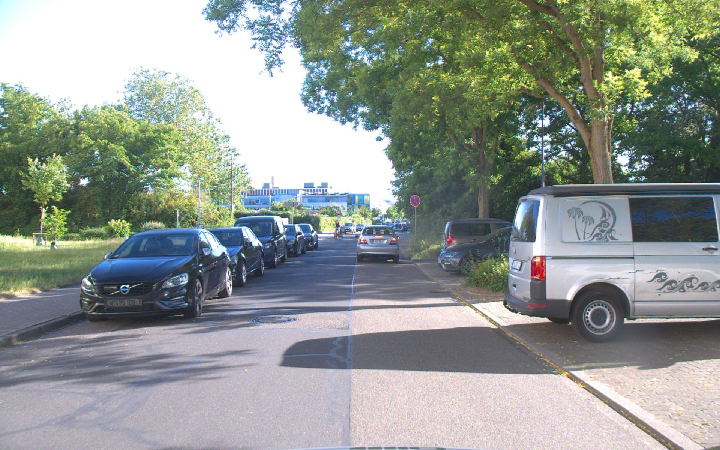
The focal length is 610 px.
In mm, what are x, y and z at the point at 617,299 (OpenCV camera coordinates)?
(3317, 981, 7999)

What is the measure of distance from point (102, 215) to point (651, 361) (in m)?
51.6

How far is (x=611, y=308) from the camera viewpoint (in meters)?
8.06

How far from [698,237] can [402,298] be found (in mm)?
5992

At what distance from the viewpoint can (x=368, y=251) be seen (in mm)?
23248

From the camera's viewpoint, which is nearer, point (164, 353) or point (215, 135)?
point (164, 353)

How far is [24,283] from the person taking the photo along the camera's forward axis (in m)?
12.8

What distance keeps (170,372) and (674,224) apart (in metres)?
7.37

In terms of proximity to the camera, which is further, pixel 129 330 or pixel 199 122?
pixel 199 122

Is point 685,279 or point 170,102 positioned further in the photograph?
point 170,102

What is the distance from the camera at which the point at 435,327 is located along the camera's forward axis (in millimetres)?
9220

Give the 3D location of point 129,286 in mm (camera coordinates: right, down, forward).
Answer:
(-3632, 960, 9311)

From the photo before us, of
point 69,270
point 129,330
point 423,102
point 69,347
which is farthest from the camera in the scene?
point 423,102

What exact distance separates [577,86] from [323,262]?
11.8 meters

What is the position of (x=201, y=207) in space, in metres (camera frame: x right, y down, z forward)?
(-15.60, -1.23, 57.51)

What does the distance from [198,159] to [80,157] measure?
11.3m

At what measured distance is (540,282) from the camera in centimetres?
816

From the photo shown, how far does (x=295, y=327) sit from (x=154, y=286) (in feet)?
7.67

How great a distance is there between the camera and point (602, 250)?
8.02 m

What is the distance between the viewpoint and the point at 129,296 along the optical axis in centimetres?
933

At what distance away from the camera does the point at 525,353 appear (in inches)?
294

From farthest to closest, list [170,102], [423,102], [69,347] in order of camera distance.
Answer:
1. [170,102]
2. [423,102]
3. [69,347]

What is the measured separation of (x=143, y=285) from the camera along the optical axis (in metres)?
9.47
